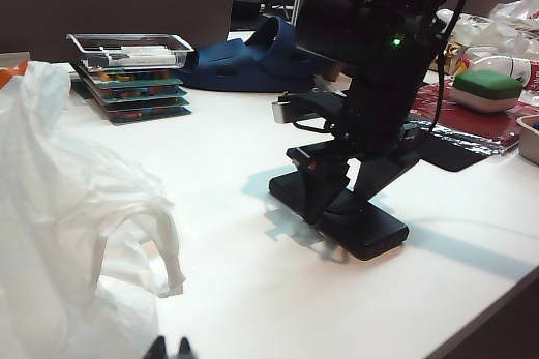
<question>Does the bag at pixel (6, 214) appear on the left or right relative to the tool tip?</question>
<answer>Left</answer>
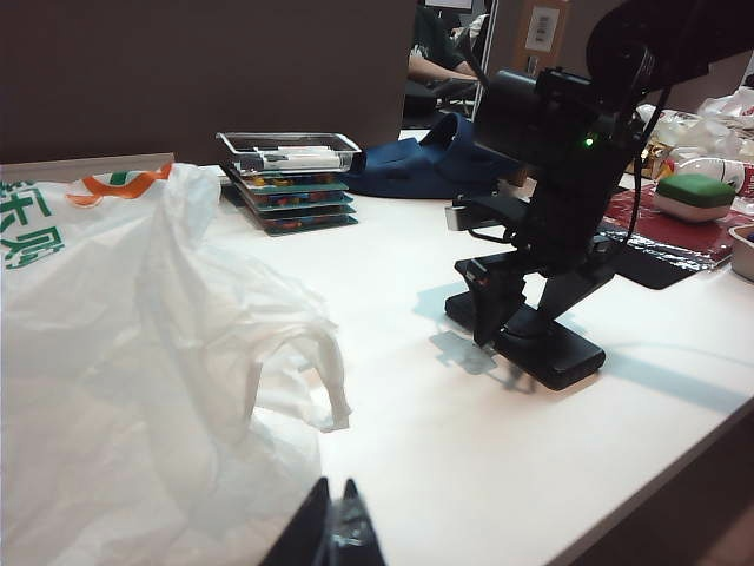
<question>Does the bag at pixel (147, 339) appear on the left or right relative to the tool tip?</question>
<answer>Left</answer>
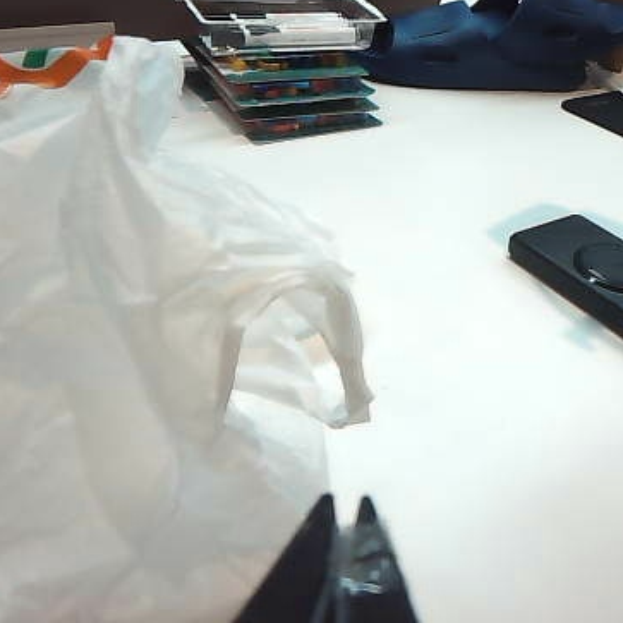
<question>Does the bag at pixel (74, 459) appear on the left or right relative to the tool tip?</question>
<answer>Left</answer>
